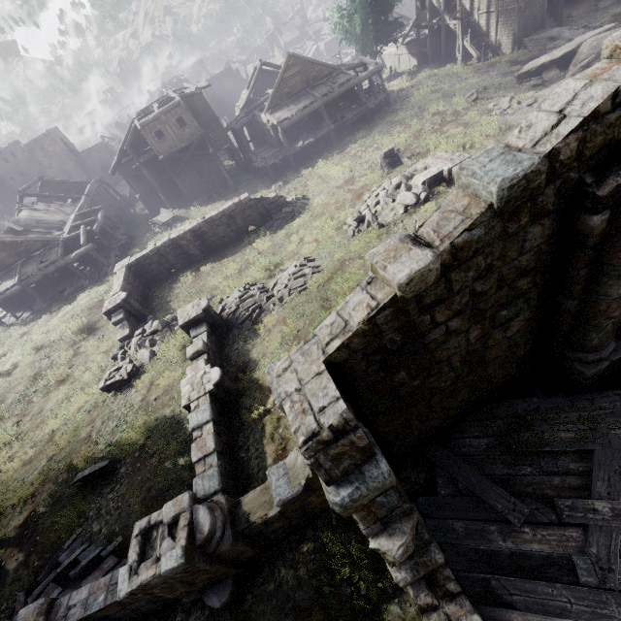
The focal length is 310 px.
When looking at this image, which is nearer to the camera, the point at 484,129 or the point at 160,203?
the point at 484,129

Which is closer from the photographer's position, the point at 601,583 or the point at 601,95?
the point at 601,95

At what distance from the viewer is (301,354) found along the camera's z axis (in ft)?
14.8

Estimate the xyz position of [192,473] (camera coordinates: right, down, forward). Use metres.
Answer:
(-3.85, 5.34, 10.15)

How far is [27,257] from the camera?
2745cm

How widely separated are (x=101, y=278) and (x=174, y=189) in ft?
54.1

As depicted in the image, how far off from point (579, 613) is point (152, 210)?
1762 inches

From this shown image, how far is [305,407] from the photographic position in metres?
3.88

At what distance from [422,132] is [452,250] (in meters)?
22.4

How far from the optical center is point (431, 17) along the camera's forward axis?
3419 centimetres

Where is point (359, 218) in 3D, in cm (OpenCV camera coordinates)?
(249, -466, 1577)

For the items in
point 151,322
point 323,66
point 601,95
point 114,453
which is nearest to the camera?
point 601,95

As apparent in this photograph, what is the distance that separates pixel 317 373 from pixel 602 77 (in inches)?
187

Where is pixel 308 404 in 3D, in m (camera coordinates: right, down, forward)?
(-0.03, 1.17, 3.88)

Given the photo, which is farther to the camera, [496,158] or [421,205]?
[421,205]

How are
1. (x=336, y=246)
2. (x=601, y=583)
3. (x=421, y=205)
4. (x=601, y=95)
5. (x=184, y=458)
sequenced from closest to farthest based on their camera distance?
(x=601, y=95) → (x=601, y=583) → (x=184, y=458) → (x=421, y=205) → (x=336, y=246)

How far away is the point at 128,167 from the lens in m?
33.4

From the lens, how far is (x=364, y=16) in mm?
35156

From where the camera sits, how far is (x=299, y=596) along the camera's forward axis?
22.3ft

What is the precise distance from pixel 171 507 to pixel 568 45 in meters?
34.8

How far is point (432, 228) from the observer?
4086 millimetres

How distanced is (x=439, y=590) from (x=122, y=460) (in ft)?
38.6

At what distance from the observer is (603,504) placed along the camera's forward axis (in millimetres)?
5141
